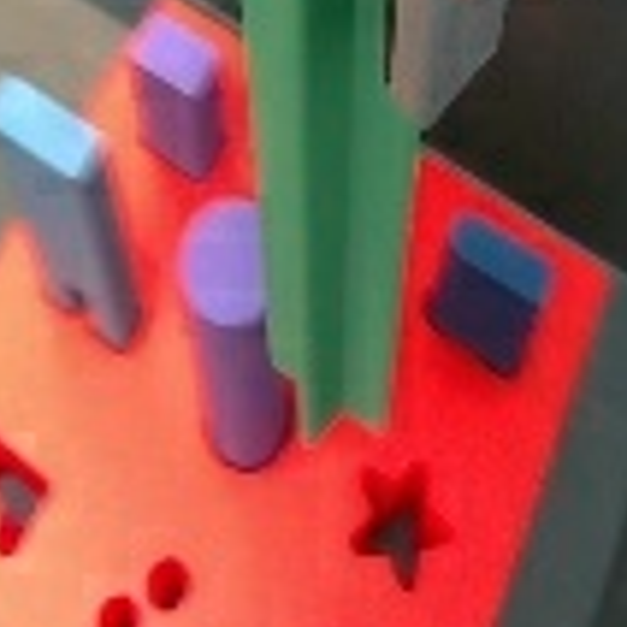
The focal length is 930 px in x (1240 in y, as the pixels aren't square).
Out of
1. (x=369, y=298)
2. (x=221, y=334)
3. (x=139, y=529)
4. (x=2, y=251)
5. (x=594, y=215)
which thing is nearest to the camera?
(x=369, y=298)

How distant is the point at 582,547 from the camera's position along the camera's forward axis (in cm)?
40.8

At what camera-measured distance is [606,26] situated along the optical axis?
383 millimetres

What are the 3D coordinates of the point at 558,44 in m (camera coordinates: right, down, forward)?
(0.109, -0.089, 0.401)

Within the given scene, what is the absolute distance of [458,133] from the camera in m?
0.460

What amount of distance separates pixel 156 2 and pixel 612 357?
0.897 feet

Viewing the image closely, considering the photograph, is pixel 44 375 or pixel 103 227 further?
pixel 44 375

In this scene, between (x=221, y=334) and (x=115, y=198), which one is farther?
(x=115, y=198)

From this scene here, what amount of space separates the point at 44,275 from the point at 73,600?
0.306ft

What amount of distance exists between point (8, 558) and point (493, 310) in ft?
0.639

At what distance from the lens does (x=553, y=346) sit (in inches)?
15.15

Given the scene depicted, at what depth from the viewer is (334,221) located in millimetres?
185

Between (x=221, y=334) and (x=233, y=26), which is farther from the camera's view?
(x=233, y=26)

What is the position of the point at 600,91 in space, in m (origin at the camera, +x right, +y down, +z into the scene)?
(0.127, -0.074, 0.402)

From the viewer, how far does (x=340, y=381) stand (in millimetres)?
235

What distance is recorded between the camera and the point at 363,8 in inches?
5.68

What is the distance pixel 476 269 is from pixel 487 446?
0.196 ft

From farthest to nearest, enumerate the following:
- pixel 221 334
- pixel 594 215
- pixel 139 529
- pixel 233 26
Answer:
pixel 233 26 > pixel 594 215 > pixel 139 529 > pixel 221 334

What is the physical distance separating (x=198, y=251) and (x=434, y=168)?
159 mm

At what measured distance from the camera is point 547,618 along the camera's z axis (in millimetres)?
399

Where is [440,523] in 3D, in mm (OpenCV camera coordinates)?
(49, 59, 365)

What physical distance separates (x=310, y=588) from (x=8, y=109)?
0.554ft

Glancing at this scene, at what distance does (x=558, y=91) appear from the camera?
0.414 meters
